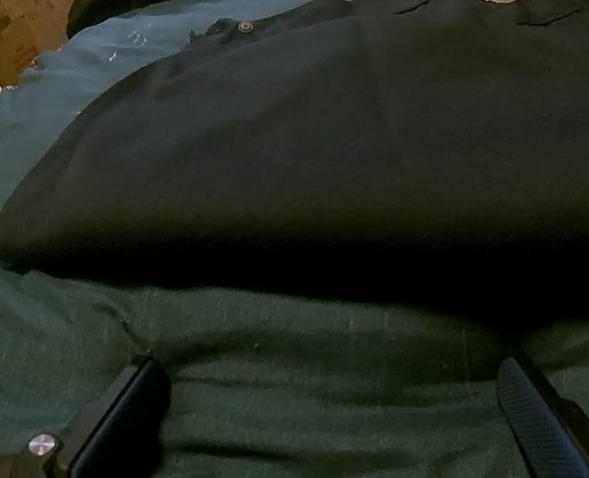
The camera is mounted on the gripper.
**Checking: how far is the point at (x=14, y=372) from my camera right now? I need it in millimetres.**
103 mm

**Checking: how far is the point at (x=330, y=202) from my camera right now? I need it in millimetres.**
95 mm

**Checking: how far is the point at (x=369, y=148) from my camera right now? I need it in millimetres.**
109 mm

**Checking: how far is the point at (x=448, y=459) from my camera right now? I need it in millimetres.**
76 mm

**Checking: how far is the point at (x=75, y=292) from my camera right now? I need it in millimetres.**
120 mm

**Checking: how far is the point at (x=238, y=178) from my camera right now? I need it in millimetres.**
113 mm

